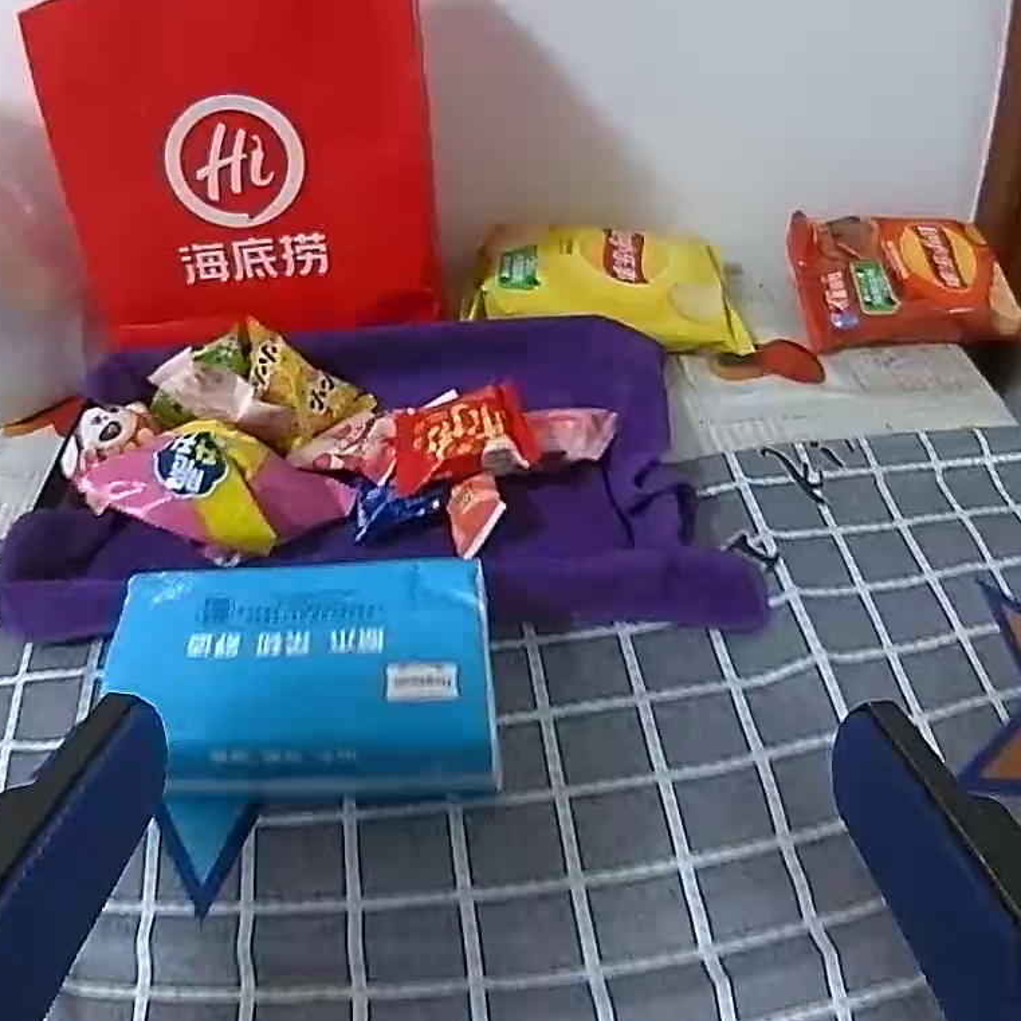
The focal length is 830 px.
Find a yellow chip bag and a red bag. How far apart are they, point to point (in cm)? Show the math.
Yellow chip bag: at (644, 282), depth ≈ 53.1 cm
Red bag: at (234, 106), depth ≈ 40.8 cm
Gap across the image ≈ 25.3 cm
Depth gap = 53.1 - 40.8 = 12.3 cm
Total distance = sqrt(gap across the image^2 + depth gap^2) = sqrt(25.3^2 + 12.3^2) = 28.1 cm
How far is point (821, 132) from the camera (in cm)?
56.1
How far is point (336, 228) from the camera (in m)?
0.462
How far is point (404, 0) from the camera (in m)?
0.369
